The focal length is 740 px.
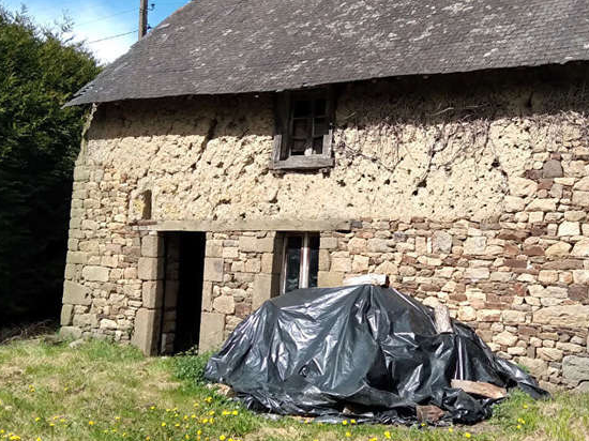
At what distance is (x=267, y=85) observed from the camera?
10.2m

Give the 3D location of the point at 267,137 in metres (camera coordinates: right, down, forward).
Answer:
(-0.38, -1.19, 10.67)

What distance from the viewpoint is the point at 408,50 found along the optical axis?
950 centimetres

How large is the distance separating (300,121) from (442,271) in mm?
3110

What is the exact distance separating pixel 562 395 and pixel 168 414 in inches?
161

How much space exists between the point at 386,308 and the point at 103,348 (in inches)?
198

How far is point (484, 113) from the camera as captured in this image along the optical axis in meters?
8.83

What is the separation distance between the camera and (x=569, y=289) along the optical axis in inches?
320

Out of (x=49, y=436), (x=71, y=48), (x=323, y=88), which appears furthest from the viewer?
(x=71, y=48)

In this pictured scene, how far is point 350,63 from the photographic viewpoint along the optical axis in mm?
9792

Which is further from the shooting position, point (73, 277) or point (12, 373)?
point (73, 277)

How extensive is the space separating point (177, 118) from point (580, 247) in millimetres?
6368

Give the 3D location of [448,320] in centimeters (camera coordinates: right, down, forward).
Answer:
(176, 114, 846)

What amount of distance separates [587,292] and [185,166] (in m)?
6.17

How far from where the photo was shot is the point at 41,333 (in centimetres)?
1311

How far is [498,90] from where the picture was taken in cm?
874

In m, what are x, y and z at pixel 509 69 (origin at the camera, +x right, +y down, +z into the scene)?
(2.50, -1.76, 8.35)

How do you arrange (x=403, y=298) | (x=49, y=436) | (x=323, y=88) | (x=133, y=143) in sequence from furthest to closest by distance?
(x=133, y=143), (x=323, y=88), (x=403, y=298), (x=49, y=436)

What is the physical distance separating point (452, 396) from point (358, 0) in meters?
6.71

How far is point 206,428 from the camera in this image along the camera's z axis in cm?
701

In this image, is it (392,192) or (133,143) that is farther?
(133,143)

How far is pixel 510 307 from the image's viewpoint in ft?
27.9

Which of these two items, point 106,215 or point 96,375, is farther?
point 106,215
